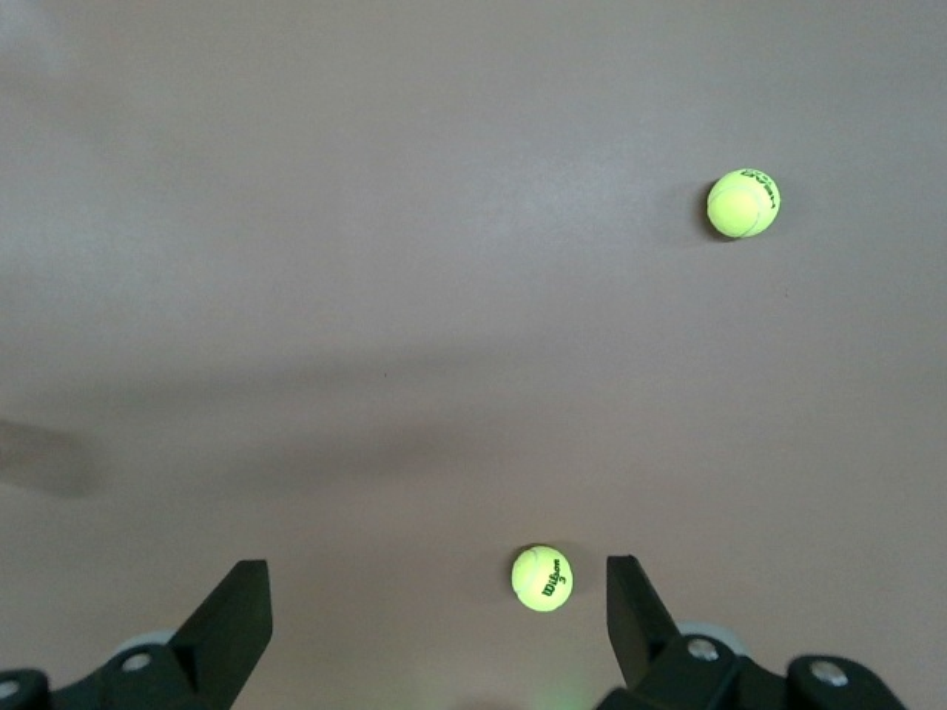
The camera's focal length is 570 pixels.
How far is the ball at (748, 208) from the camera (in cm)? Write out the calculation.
True span ~ 6.5 cm
Edge pixels: (719, 179), (766, 226)
Apparent span = sqrt((766 - 719)**2 + (226 - 179)**2) = 66 px
Distance from the camera = focal length * true span / apparent span = 570 * 6.5 / 66 = 56.1 cm
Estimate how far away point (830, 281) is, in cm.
61.4
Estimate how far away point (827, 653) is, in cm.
68.6
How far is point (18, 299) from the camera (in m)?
0.64
